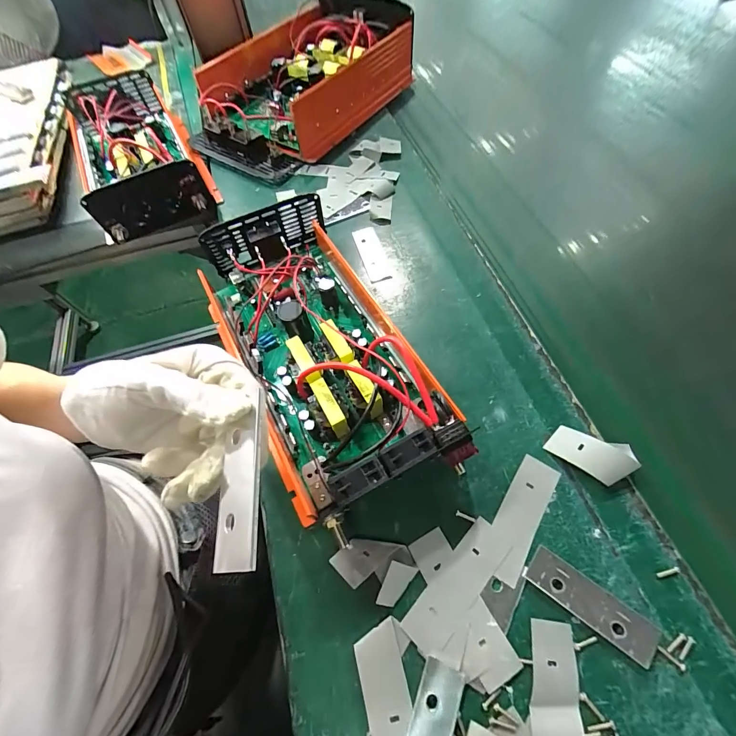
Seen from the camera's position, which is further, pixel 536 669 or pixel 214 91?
pixel 214 91

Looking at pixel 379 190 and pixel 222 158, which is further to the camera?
pixel 222 158

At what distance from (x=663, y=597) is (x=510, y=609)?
10.5 cm

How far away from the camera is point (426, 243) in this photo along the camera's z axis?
1.303ft

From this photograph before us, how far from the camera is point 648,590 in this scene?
0.783ft

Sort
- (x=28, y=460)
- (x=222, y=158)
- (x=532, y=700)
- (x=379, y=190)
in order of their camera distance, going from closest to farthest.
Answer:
(x=28, y=460), (x=532, y=700), (x=379, y=190), (x=222, y=158)

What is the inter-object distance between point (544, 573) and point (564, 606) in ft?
0.07

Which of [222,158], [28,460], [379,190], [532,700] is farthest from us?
[222,158]

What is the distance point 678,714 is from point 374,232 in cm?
46.0

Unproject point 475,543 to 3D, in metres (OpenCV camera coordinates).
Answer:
(0.080, 0.130, 0.258)

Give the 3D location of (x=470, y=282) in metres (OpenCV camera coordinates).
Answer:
(0.109, -0.092, 0.371)

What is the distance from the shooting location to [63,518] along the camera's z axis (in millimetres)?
187

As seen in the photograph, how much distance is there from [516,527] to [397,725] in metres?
0.15

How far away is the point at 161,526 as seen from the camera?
13.08 inches

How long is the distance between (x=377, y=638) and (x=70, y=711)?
0.542 feet

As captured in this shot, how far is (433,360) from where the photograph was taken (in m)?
0.33

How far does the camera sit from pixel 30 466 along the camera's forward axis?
18.0 cm

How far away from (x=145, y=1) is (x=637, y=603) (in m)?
1.07

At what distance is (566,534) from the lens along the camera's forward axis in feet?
0.85

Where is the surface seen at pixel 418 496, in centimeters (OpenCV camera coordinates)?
(4.0, 10.3, 27.8)

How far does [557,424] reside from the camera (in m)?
0.30

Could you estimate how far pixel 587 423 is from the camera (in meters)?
0.30

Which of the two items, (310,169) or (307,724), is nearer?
(307,724)
